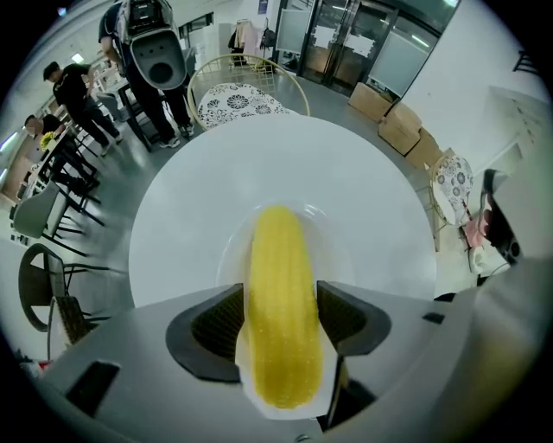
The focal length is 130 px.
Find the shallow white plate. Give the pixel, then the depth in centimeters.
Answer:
[339,247], 14.3 centimeters

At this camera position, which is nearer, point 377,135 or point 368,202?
point 368,202

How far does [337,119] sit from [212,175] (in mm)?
2346

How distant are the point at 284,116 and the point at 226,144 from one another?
14.5cm

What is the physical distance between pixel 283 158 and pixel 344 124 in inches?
88.57

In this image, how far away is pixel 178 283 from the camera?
4.37 inches

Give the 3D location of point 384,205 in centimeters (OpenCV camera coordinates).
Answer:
(17.7, -2.5, 18.3)

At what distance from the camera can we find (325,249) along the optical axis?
0.138 meters

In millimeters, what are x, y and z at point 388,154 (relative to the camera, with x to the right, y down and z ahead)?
(1709, -1029, 1542)

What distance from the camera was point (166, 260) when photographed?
116mm

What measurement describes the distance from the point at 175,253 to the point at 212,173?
0.367 ft

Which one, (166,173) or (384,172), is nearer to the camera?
(166,173)

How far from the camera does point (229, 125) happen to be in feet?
0.654

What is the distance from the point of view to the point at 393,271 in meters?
0.140

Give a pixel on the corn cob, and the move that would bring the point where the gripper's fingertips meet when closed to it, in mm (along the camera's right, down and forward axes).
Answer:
(279, 259), offset (-7, -24, -14)

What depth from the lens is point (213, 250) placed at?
13.4cm

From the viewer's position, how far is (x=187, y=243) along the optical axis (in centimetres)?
12.8

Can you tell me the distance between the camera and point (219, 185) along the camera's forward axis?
0.158 meters

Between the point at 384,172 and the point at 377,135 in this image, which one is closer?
the point at 384,172
